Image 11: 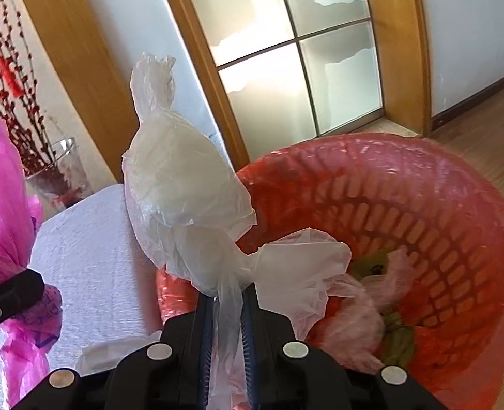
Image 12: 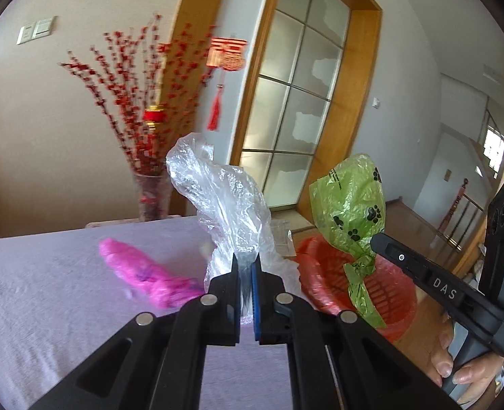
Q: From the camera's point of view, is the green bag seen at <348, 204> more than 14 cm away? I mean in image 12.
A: yep
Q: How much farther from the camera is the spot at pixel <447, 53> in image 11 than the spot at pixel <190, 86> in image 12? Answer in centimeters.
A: 54.3 cm
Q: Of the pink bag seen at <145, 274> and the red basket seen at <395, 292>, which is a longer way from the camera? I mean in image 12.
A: the red basket
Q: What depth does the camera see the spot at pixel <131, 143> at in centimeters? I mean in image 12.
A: 40.6 cm
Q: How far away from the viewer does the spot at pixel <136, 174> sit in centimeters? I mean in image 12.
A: 46.0 cm
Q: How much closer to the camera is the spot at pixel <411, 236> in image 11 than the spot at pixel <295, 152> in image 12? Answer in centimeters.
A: 127.9 cm
